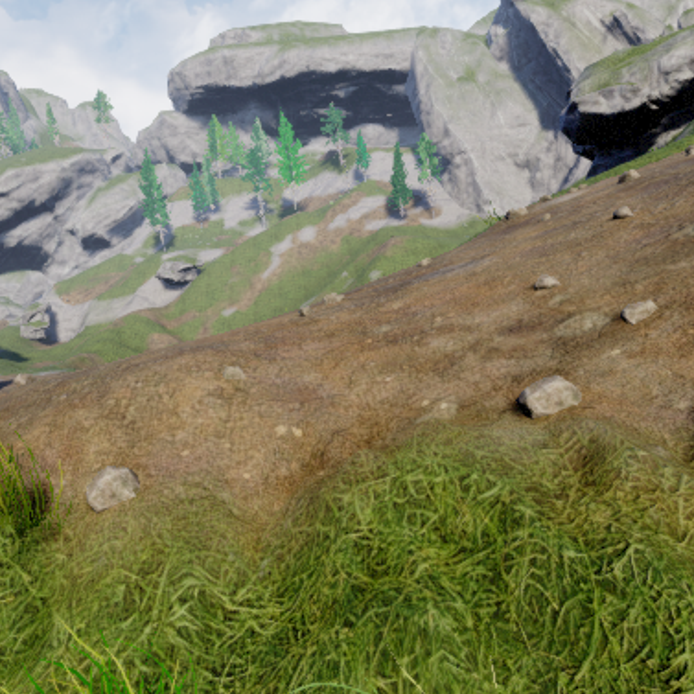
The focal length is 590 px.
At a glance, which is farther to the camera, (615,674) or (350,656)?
(350,656)

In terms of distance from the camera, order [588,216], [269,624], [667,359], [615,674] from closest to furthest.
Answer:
[615,674]
[269,624]
[667,359]
[588,216]

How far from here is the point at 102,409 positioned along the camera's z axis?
4288mm

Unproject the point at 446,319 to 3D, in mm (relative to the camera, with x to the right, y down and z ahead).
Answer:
(900, -269, 5497)

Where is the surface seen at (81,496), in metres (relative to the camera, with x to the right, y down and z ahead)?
(-1.71, 0.95, 3.76)

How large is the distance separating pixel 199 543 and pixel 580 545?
78.7 inches

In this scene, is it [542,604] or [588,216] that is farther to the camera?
[588,216]

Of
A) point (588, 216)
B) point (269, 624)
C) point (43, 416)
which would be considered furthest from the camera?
point (588, 216)

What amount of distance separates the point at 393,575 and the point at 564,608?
0.80 m

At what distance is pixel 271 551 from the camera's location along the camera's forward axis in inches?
134

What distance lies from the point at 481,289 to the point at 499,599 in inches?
153

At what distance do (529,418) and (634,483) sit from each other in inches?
37.3

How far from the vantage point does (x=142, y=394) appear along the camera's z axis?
4404 millimetres

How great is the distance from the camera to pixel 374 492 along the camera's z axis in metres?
3.32

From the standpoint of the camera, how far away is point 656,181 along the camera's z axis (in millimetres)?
8069

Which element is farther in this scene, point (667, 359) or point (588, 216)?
point (588, 216)

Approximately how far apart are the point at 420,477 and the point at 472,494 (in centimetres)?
31

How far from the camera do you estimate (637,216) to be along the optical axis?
21.3 ft

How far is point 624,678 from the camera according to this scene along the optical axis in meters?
2.20

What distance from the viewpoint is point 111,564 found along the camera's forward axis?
3280mm

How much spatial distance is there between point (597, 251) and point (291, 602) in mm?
4523

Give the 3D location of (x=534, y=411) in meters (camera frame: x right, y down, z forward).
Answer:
(1.08, 0.36, 3.56)

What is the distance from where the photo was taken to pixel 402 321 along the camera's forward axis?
5739 millimetres
